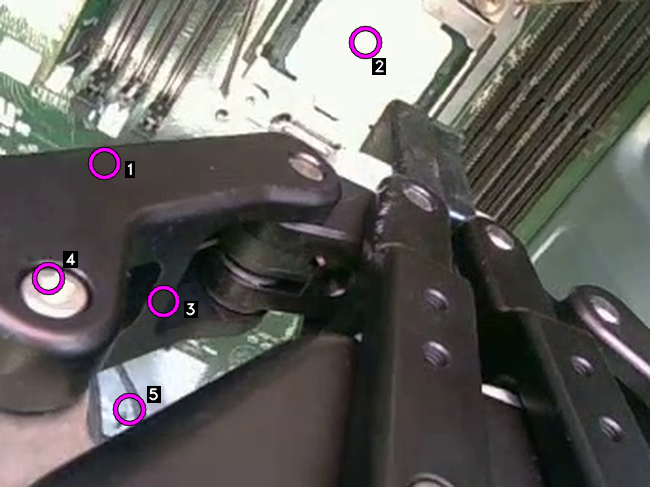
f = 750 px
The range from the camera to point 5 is 33 cm.
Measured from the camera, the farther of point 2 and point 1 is point 2.
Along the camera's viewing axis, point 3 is 10 cm out.
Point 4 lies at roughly 7 cm from the camera.
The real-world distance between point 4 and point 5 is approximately 28 cm.
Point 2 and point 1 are 16 cm apart.
